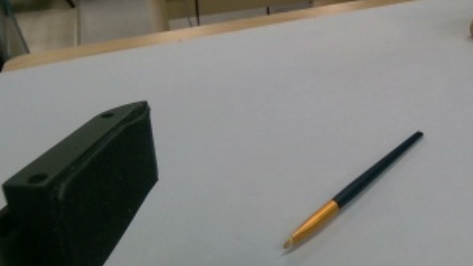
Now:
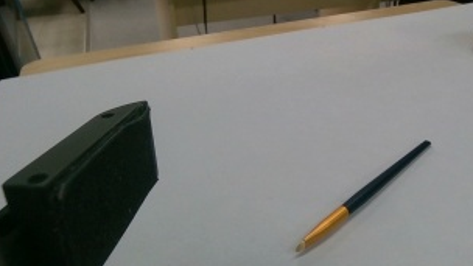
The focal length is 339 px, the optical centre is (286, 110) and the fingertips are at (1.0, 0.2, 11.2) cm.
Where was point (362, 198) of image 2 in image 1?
[352, 192]
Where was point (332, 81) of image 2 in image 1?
[324, 72]
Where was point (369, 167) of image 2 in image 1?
[360, 159]
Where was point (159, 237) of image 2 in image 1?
[146, 236]
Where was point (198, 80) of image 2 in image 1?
[187, 73]
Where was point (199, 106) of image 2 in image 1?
[189, 100]
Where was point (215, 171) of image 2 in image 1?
[205, 168]
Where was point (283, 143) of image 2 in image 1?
[274, 137]
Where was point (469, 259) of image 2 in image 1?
[462, 253]
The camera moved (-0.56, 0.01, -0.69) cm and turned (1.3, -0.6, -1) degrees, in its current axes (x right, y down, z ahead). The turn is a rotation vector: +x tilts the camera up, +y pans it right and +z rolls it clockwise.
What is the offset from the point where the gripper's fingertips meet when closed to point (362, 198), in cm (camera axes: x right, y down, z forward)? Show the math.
In image 1: (352, 192)
Lens distortion: small
Corrected for the turn = (352, 192) rotated by (-1.3, 0.6, 1) degrees = (355, 202)
Shift in x = 355 − 362 = -7 px, too small to triangulate
Estimated depth ≈ 21.3 cm
Right of the camera = (x − centre x) × depth / focal length = (362 − 286) × 21.3 / 339 = 4.8 cm
Down from the camera = (y − centre y) × depth / focal length = (198 − 110) × 21.3 / 339 = 5.5 cm
Offset = (right, down, depth) − fingertips = (4.8, 5.5, 21.3) − (1.0, 0.2, 11.2) = (3.8, 5.3, 10.1) cm
Between the fingers? no
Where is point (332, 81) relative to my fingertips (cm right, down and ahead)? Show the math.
In image 1: (324, 72)
Lens distortion: small
Corrected for the turn = (324, 72) rotated by (-1.3, 0.6, 1) degrees = (328, 80)
Shift in x = 328 − 332 = -4 px, too small to triangulate
Estimated depth ≈ 36.3 cm
Right of the camera = (x − centre x) × depth / focal length = (332 − 286) × 36.3 / 339 = 4.9 cm
Down from the camera = (y − centre y) × depth / focal length = (81 − 110) × 36.3 / 339 = -3.1 cm
Offset = (right, down, depth) − fingertips = (4.9, -3.1, 36.3) − (1.0, 0.2, 11.2) = (3.9, -3.3, 25.1) cm
Between the fingers? no
